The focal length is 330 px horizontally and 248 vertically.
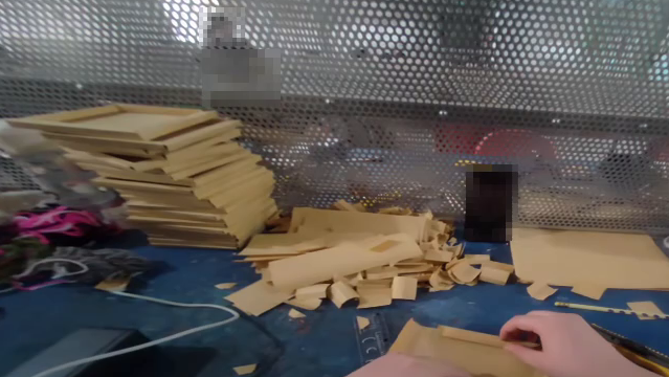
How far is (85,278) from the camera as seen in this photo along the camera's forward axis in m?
0.555

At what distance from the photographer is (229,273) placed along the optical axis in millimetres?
542

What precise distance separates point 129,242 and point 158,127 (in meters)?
0.286

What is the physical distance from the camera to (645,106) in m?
0.387

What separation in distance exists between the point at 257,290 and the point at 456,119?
1.382 ft

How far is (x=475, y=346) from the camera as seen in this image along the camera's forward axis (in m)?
0.293

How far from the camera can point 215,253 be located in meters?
0.609

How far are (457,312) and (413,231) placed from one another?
212 millimetres

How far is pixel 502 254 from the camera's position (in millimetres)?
483

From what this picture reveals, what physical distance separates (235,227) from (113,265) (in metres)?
0.154

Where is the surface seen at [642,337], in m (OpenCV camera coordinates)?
(0.343, 0.217, 0.248)

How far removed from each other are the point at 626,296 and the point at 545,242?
6.91 inches

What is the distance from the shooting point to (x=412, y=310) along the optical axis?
0.383 m

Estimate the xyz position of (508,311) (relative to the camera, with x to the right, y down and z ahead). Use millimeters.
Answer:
(200, 192, 340)

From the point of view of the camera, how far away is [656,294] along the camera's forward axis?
0.305 metres

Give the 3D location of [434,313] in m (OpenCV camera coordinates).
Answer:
(0.107, 0.196, 0.368)

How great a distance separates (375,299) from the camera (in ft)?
1.356
